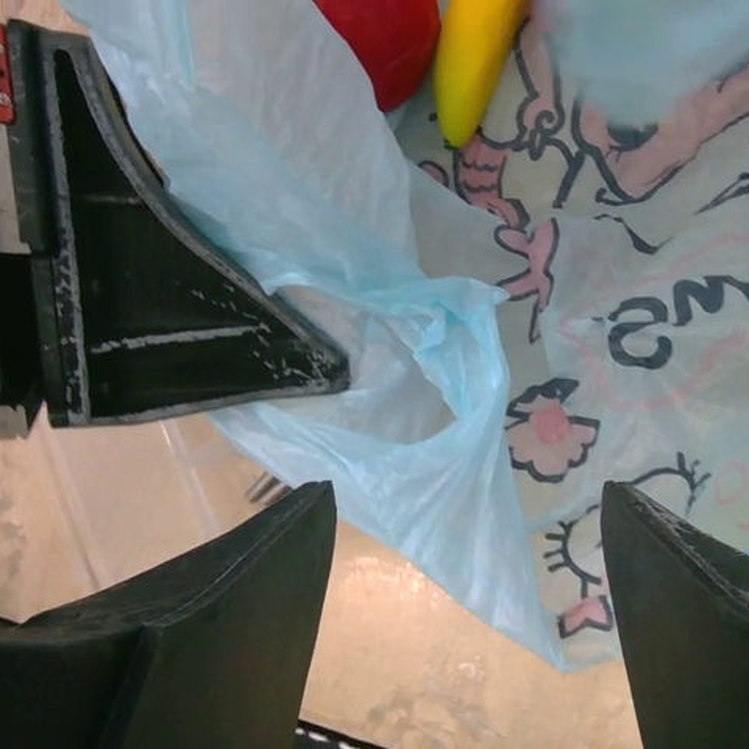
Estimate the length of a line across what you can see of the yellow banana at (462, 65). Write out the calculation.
Real size ≈ 2.9 cm
Opposite edges: (436, 57), (498, 77)
Apparent size = √((498 − 436)² + (77 − 57)²) = 65 px
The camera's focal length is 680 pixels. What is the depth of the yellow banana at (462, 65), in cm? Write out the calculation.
Depth = focal length × real size / apparent size = 680 × 2.9 / 65 = 30.3 cm
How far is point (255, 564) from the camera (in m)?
0.097
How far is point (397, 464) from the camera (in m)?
0.210
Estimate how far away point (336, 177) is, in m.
0.188
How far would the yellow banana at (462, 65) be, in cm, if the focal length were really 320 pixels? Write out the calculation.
Depth = focal length × real size / apparent size = 320 × 2.9 / 65 = 14.3 cm
